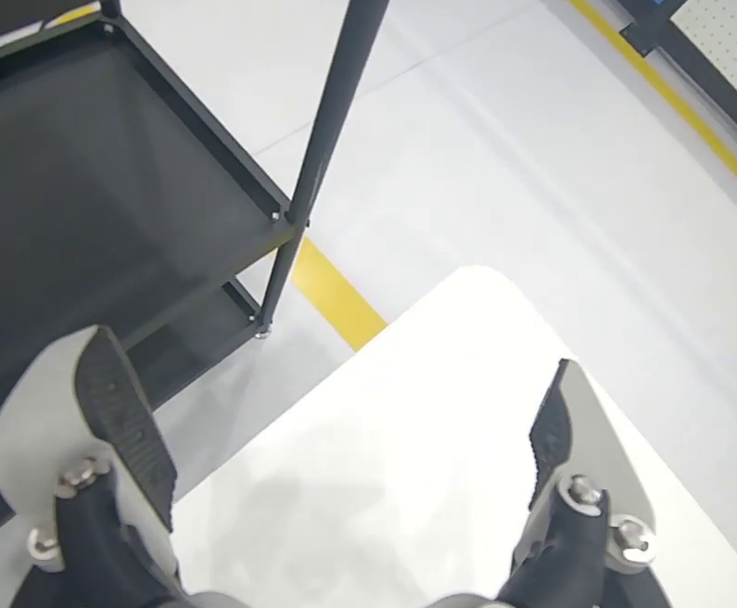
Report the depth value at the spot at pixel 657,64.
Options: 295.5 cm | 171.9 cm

171.9 cm

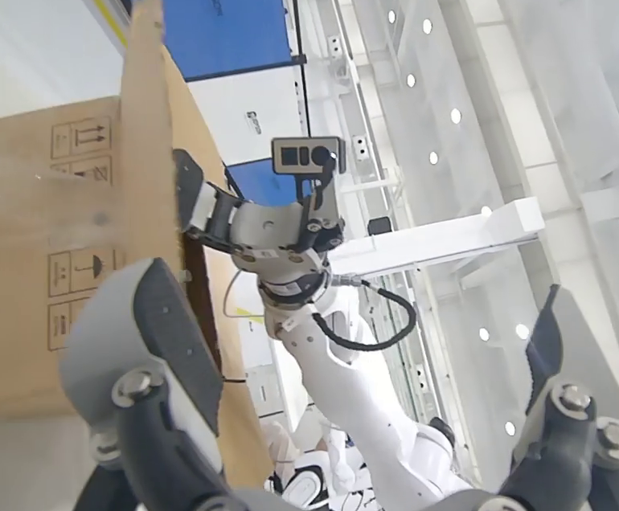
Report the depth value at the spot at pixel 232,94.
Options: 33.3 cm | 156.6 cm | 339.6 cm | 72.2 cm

339.6 cm

